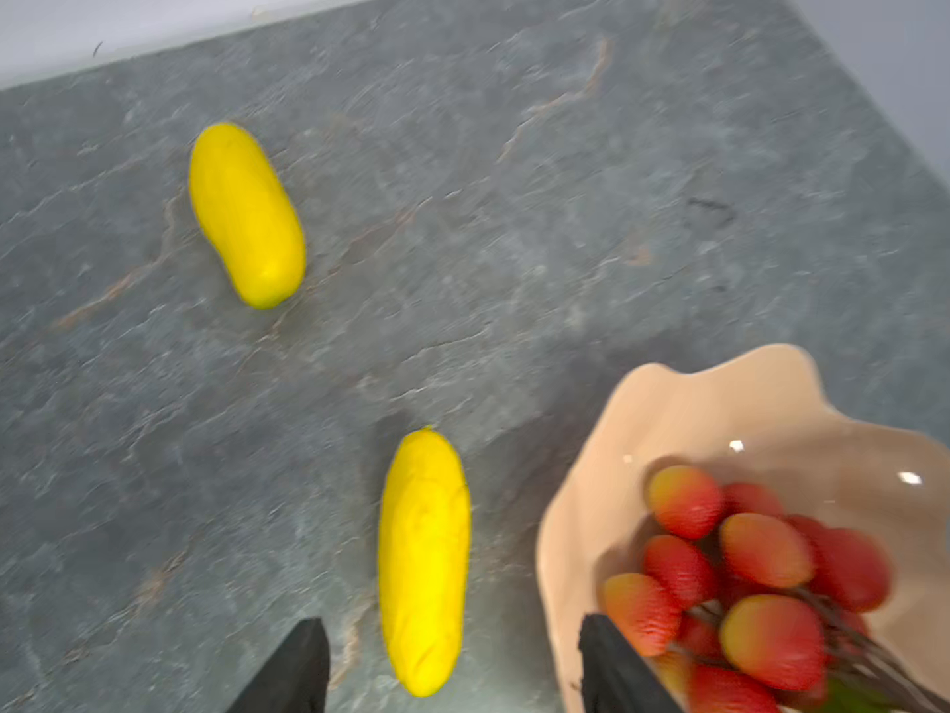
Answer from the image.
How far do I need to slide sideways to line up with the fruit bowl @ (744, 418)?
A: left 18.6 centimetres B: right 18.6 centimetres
B
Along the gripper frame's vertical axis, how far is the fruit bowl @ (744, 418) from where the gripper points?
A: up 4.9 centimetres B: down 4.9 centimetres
B
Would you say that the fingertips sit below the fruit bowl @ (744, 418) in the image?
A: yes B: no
A
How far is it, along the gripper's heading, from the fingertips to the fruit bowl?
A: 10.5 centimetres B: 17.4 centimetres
B
